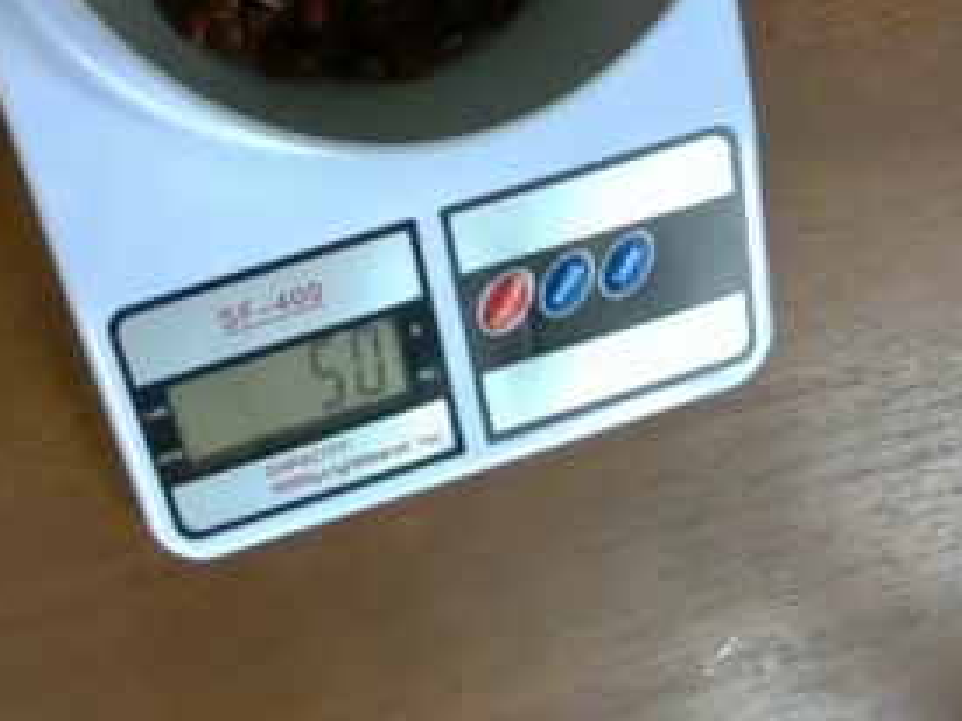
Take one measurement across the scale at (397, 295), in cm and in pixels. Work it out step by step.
True size ~ 15.7 cm
Edges: (34, 192), (758, 182)
Size in pixels = sqrt((758 - 34)**2 + (192 - 182)**2) = 724 px
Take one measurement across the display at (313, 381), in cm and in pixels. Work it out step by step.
True size ~ 5.0 cm
Edges: (179, 424), (399, 354)
Size in pixels = sqrt((399 - 179)**2 + (424 - 354)**2) = 231 px
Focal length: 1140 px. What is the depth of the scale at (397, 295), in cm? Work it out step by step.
Depth = focal length * true size / size in pixels = 1140 * 15.7 / 724 = 24.7 cm
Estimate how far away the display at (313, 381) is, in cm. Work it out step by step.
Depth = focal length * true size / size in pixels = 1140 * 5.0 / 231 = 24.7 cm
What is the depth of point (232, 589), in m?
0.279
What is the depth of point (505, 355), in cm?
25.6
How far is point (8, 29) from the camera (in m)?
0.217
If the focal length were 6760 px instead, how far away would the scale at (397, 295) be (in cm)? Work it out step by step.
Depth = focal length * true size / size in pixels = 6760 * 15.7 / 724 = 146.6 cm
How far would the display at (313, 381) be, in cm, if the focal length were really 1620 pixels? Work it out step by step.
Depth = focal length * true size / size in pixels = 1620 * 5.0 / 231 = 35.1 cm
